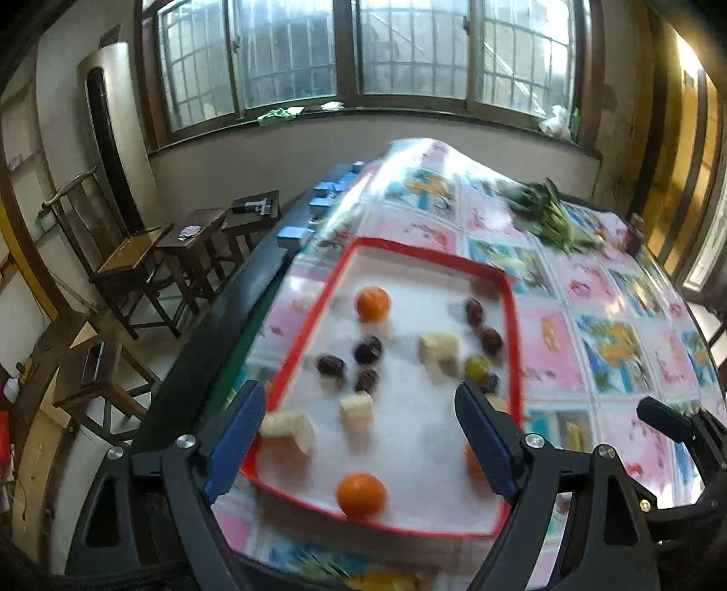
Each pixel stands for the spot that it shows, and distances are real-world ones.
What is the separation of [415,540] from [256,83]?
1.914 m

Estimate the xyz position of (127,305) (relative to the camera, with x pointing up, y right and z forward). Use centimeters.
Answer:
(1.2, -154.6, 138.4)

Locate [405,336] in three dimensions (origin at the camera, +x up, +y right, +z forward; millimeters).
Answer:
(-29, 47, 284)

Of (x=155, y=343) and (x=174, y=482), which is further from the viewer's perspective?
(x=155, y=343)

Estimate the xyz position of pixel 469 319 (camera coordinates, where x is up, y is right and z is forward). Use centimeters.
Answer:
(-1.4, 12.0, 29.3)

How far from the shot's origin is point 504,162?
112.7cm

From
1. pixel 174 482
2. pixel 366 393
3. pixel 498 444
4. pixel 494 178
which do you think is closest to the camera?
pixel 174 482

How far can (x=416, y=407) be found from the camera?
231mm

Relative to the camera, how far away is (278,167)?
52.37 inches

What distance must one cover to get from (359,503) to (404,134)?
139.2 centimetres

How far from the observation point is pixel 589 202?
1.967 feet

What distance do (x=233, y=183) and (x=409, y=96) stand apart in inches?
42.67

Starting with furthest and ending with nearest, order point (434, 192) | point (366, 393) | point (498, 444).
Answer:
point (434, 192), point (366, 393), point (498, 444)

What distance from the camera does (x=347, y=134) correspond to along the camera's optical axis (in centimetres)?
118.2

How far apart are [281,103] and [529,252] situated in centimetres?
148.5

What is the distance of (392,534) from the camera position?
0.158 m

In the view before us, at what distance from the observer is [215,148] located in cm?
126.6

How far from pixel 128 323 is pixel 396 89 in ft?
6.445

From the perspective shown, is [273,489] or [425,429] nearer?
[273,489]

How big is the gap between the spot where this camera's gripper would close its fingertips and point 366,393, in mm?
114

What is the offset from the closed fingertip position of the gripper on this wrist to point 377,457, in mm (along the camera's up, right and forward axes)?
(-84, 14, 70)

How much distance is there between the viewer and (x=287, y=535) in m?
0.157

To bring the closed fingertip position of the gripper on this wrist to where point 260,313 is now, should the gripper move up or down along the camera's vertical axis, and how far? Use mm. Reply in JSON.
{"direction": "up", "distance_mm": 28}

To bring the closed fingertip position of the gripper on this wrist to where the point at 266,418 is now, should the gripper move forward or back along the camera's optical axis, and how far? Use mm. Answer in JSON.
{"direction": "forward", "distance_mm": 61}

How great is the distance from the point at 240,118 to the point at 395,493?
1763 millimetres

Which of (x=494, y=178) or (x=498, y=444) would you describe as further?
(x=494, y=178)

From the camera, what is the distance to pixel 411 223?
1.349 feet
